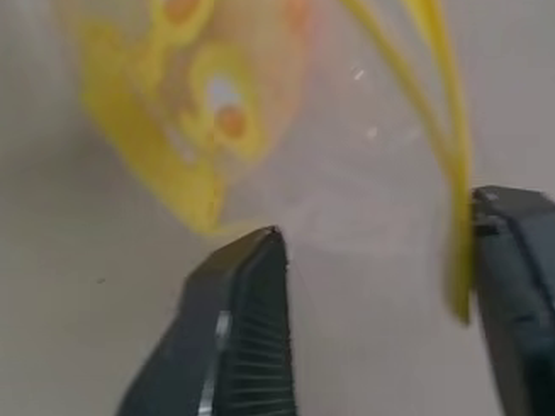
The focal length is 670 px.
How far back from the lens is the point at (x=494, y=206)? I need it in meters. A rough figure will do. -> approximately 0.08m
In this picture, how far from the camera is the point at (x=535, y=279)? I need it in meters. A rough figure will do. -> approximately 0.07m
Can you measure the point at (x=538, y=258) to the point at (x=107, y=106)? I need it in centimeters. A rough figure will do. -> approximately 14cm
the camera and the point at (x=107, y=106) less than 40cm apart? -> yep
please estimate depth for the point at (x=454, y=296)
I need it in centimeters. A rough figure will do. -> approximately 9cm
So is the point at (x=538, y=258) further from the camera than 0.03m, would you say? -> yep
